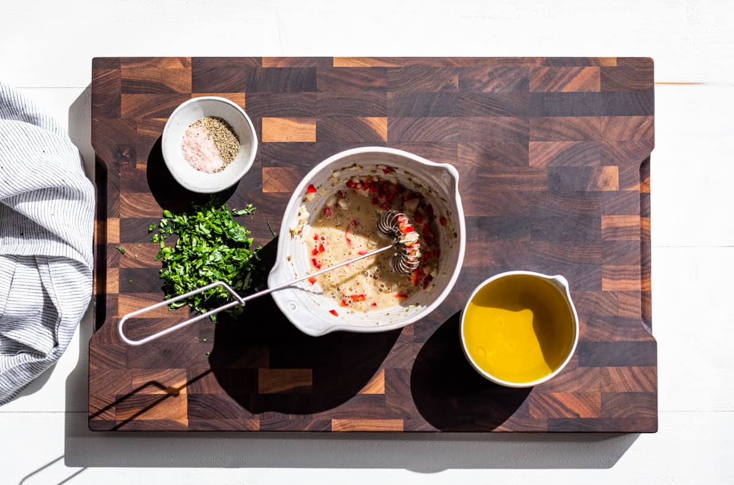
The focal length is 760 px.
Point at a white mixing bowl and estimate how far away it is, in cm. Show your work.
Pixel: (298, 255)
Edges: (285, 315), (451, 166)
Size in the image = sqrt((451 - 285)**2 + (315 - 166)**2) = 223 px
Physical size ~ 17.5 cm
Depth = focal length * physical size / size in the image = 760 * 17.5 / 223 = 59.6 cm
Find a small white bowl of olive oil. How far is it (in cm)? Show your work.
Pixel: (520, 328)
Edges: (470, 363), (569, 291)
Size in the image = sqrt((569 - 470)**2 + (363 - 291)**2) = 122 px
Physical size ~ 9.9 cm
Depth = focal length * physical size / size in the image = 760 * 9.9 / 122 = 61.7 cm
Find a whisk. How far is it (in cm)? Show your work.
Pixel: (386, 230)
Edges: (120, 333), (417, 236)
Size in the image = sqrt((417 - 120)**2 + (333 - 236)**2) = 312 px
Physical size ~ 25.2 cm
Depth = focal length * physical size / size in the image = 760 * 25.2 / 312 = 61.4 cm
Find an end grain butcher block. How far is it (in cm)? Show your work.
Pixel: (516, 220)
Edges: (98, 264), (648, 220)
Size in the image = sqrt((648 - 98)**2 + (264 - 220)**2) = 552 px
Physical size ~ 46.9 cm
Depth = focal length * physical size / size in the image = 760 * 46.9 / 552 = 64.6 cm
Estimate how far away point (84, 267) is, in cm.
64.4
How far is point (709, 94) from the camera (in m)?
0.70
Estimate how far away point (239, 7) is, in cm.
69.3
